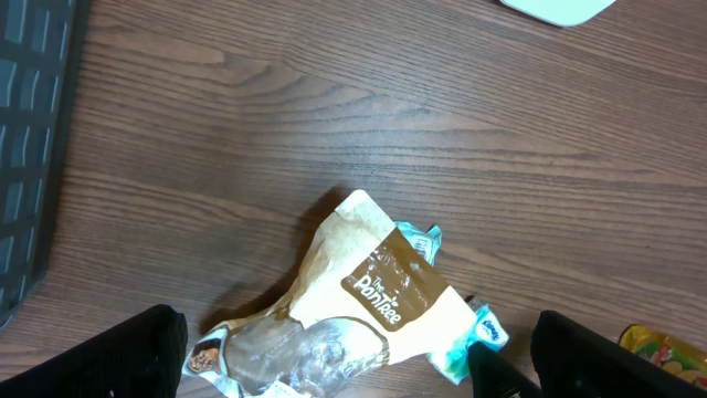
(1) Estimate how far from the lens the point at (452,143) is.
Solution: About 34.0 cm
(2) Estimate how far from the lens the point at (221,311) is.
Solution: About 33.0 cm
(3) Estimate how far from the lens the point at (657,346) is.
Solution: About 36.9 cm
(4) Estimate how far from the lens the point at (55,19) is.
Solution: About 22.9 cm
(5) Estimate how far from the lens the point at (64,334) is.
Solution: About 31.2 cm
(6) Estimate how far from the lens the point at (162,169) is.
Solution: About 30.6 cm
